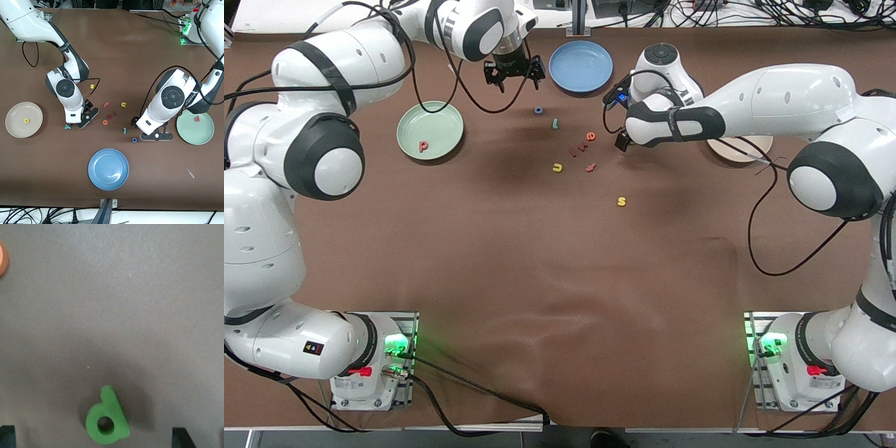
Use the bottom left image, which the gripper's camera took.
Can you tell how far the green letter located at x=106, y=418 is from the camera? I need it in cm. 16.6
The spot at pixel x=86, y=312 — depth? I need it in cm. 16.2
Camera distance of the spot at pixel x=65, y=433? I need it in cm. 16.8
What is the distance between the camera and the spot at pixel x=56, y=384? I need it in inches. 6.5
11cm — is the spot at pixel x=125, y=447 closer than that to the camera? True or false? False.
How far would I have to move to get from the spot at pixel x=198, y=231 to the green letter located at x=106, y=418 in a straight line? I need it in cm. 12.7
